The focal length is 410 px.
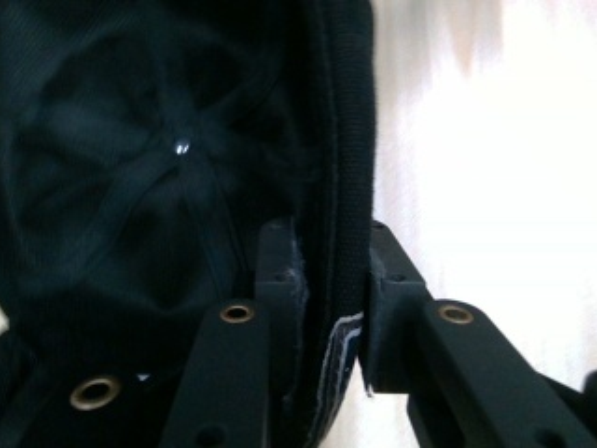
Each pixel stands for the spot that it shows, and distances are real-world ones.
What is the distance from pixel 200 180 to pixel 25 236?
82 millimetres

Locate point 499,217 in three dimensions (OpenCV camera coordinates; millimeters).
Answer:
(80, -3, 164)

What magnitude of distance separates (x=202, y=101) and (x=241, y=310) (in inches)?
5.15

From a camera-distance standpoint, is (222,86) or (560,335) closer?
(560,335)

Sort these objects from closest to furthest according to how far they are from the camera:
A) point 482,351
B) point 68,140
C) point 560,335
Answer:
point 482,351 < point 560,335 < point 68,140

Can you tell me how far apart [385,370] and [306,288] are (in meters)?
0.023

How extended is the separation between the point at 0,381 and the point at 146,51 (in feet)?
0.509

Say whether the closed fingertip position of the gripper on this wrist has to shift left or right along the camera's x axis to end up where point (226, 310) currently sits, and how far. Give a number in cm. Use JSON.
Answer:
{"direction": "left", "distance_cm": 1.9}

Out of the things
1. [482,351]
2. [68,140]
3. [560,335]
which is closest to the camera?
[482,351]

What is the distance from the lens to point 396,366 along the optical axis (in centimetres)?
8.0

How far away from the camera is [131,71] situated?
178 mm

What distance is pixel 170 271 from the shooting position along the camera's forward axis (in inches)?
6.70

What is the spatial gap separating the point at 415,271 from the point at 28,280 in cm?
16.9

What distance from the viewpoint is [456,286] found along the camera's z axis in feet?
0.522

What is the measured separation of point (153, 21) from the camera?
0.176 m

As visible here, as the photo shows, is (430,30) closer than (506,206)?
No

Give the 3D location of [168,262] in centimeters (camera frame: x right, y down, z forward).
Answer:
(-5.6, 1.6, 17.1)

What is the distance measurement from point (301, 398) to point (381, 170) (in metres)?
0.110

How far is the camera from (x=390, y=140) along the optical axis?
0.174 m

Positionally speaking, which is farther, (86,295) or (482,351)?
(86,295)

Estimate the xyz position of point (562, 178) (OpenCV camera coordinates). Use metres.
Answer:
(0.106, -0.018, 0.166)

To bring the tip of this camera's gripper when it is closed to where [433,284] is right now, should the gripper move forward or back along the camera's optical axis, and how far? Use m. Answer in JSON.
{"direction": "forward", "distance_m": 0.047}

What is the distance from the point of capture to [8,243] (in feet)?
0.571

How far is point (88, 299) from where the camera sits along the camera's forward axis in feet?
0.557

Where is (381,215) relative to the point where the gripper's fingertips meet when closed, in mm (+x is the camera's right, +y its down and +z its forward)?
(27, -10, 55)

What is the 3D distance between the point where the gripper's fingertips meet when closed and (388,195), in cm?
6.7

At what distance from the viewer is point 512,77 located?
177 millimetres
